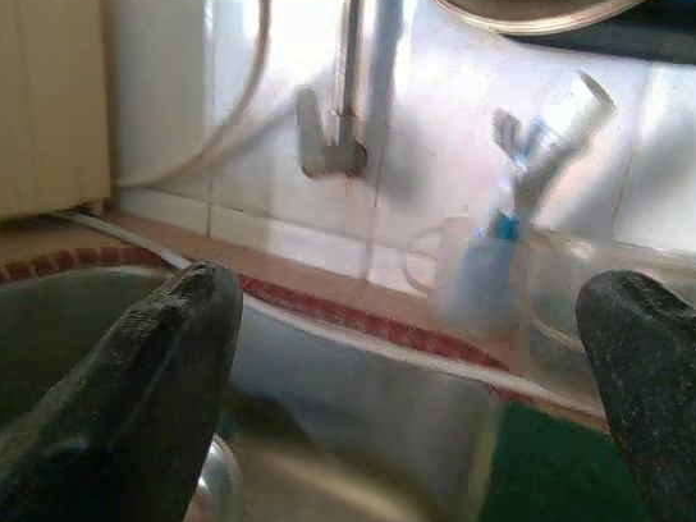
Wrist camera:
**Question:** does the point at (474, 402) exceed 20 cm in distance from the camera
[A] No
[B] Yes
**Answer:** [B] Yes

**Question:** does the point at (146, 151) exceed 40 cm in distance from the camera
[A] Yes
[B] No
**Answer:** [A] Yes

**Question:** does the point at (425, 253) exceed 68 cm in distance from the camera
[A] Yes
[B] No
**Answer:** [B] No

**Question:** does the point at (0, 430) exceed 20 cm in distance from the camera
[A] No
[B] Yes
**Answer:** [B] Yes

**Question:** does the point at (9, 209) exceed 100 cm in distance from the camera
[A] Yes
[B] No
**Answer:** [B] No

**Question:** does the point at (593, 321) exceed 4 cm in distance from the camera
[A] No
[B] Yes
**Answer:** [B] Yes

